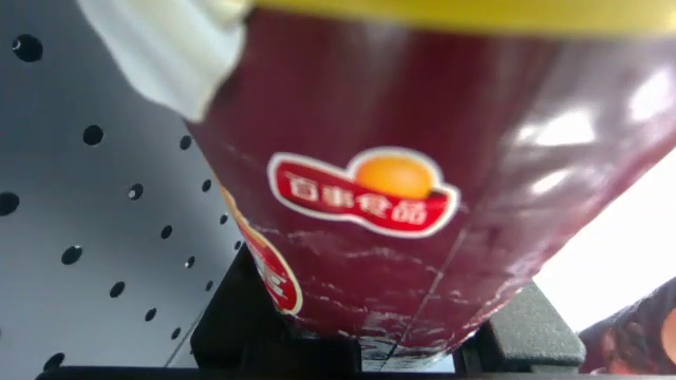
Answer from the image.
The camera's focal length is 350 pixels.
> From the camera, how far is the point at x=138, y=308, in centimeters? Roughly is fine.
13 centimeters from the camera.
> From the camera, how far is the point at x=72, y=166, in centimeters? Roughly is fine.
9 centimeters from the camera.
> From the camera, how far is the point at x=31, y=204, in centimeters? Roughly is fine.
8 centimeters from the camera.
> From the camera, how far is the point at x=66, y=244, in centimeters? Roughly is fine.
9 centimeters from the camera.
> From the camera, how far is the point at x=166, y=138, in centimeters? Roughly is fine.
12 centimeters from the camera.
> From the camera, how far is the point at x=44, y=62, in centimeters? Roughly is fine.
8 centimeters from the camera.
